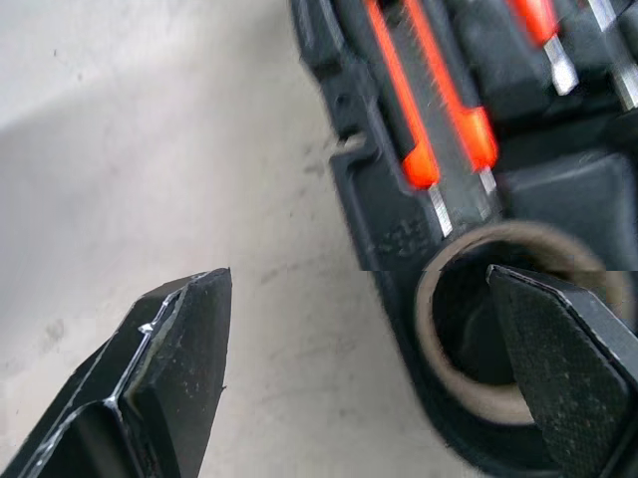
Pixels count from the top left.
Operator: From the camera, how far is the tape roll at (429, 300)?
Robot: Approximately 0.110 m.
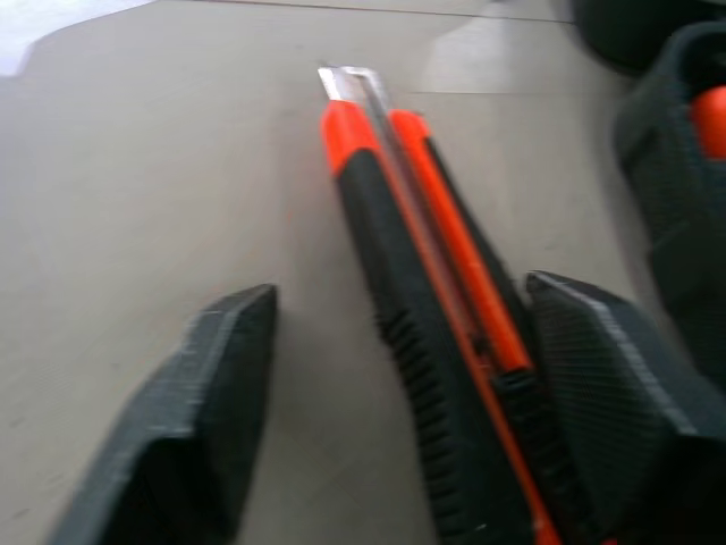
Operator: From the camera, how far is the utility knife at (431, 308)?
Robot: Approximately 0.087 m.
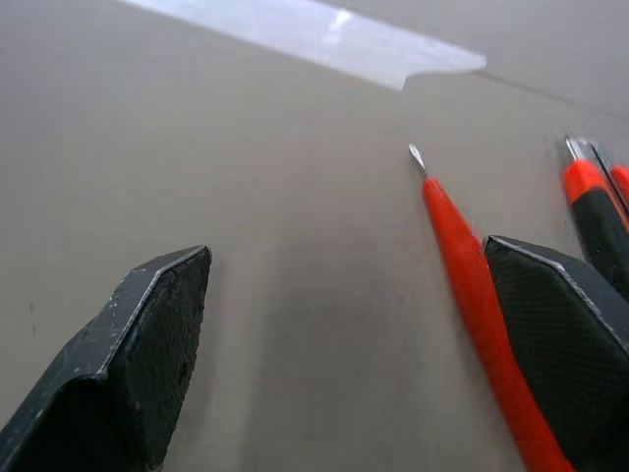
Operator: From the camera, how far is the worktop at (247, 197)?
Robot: Approximately 0.127 m.
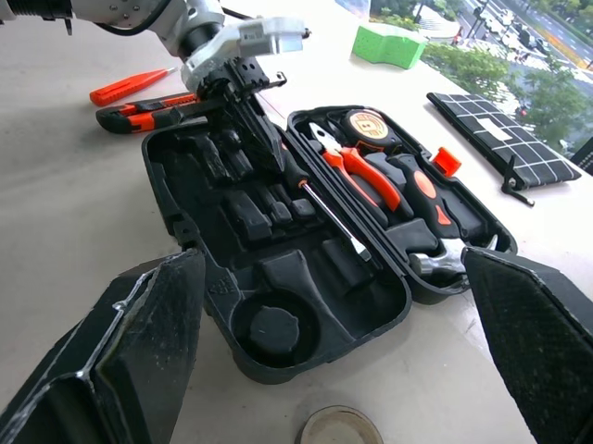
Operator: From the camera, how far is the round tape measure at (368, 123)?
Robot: Approximately 0.402 m.
